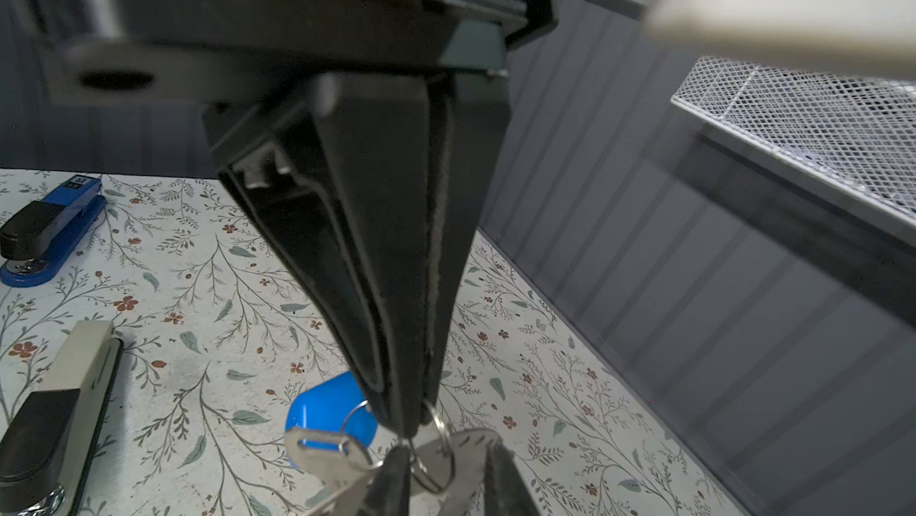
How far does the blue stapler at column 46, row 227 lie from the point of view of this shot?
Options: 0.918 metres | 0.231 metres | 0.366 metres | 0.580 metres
0.366 metres
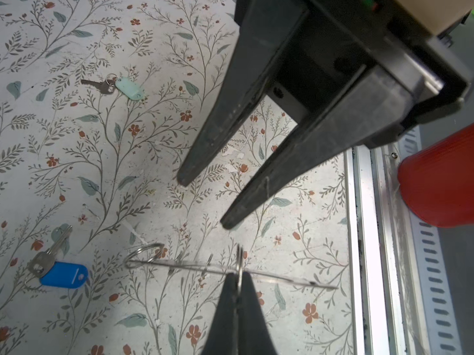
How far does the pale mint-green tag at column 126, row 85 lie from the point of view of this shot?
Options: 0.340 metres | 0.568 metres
0.340 metres
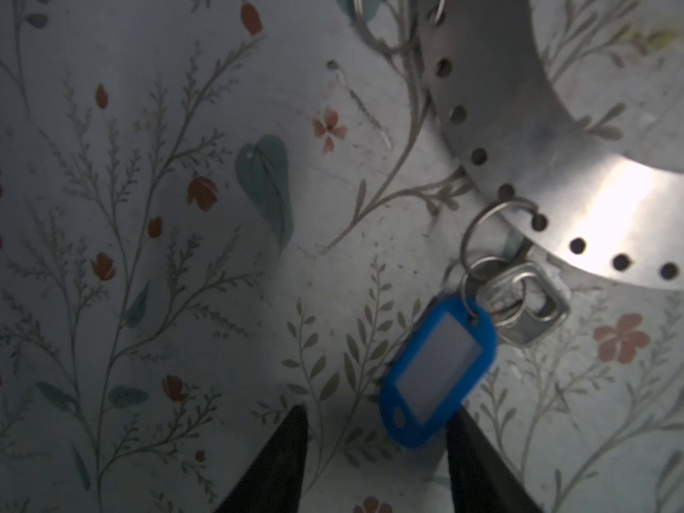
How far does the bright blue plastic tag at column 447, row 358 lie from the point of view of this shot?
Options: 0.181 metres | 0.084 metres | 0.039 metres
0.084 metres
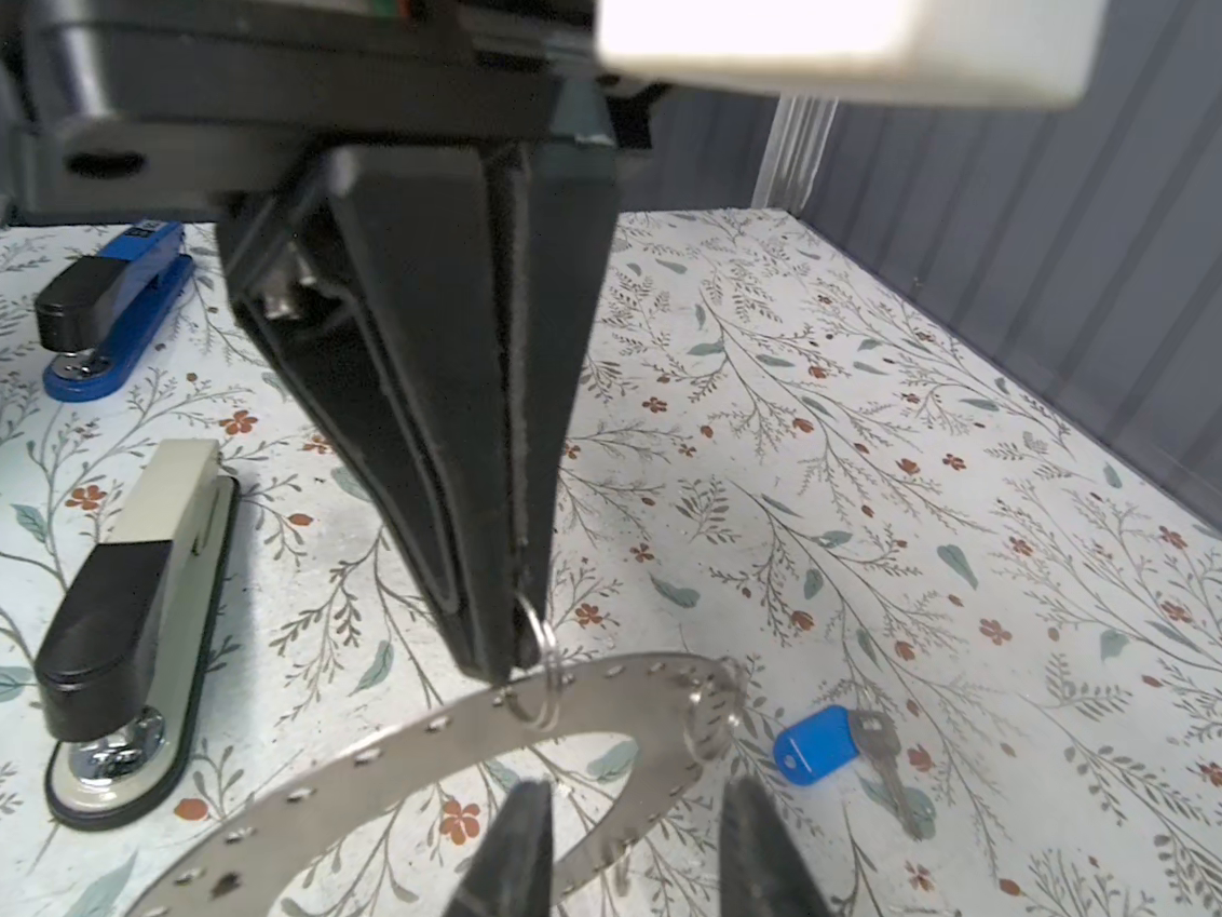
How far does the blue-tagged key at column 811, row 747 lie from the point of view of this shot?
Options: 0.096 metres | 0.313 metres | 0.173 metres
0.313 metres
